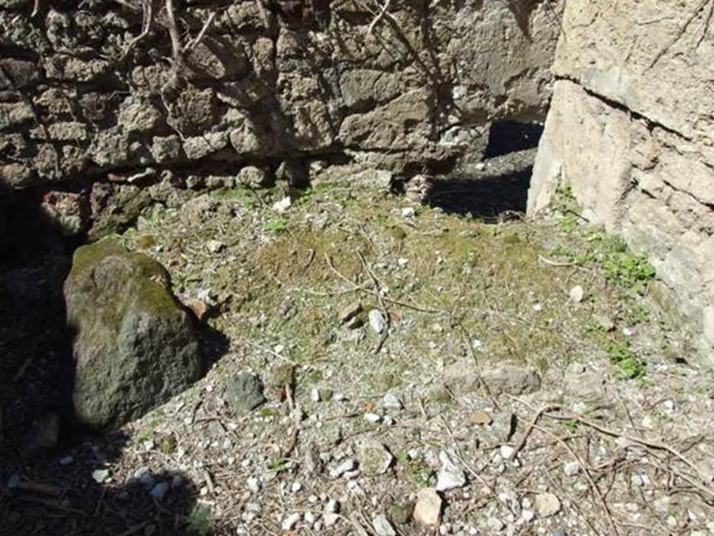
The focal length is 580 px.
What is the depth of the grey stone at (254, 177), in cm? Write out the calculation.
Edge pixels: (235, 177), (268, 177)
Real size ≈ 15.8 cm
Size in pixels = 268 - 235 = 33 px
Distance = focal length · real size / size in pixels = 580 · 15.8 / 33 = 277.7 cm
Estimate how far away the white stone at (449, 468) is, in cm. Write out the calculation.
Edge pixels: (443, 450), (443, 491)
Real size ≈ 13.3 cm
Size in pixels = 491 - 450 = 41 px
Distance = focal length · real size / size in pixels = 580 · 13.3 / 41 = 188.1 cm
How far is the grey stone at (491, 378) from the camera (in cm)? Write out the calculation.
Edge pixels: (441, 377), (540, 380)
Real size ≈ 36.2 cm
Size in pixels = √((540 - 441)² + (380 - 377)²) = 99 px
Distance = focal length · real size / size in pixels = 580 · 36.2 / 99 = 212.1 cm
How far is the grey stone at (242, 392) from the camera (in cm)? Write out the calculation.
Edge pixels: (244, 370), (244, 413)
Real size ≈ 15.6 cm
Size in pixels = 413 - 370 = 43 px
Distance = focal length · real size / size in pixels = 580 · 15.6 / 43 = 210.4 cm
